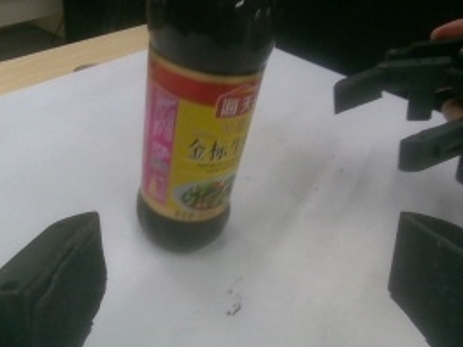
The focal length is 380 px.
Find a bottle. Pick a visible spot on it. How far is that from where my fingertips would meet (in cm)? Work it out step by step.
Where the fingertips would meet: pixel (243, 235), depth ≈ 11.4 cm
Bottle: pixel (209, 34), depth ≈ 16.3 cm
Forward = object depth − fingertip depth = 16.3 − 11.4 = 4.9 cm
Right of the fingertips ≈ -1.0 cm
Down from the fingertips ≈ -8.3 cm
Straight-line distance = √(forward² + right² + down²) = √(4.9² + (-1.0)² + (-8.3)²) = 9.7 cm
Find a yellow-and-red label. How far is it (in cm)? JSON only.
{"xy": [199, 102], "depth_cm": 18.4}
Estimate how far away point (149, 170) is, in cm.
22.6
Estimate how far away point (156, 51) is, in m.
0.178
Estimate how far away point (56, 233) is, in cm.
8.3
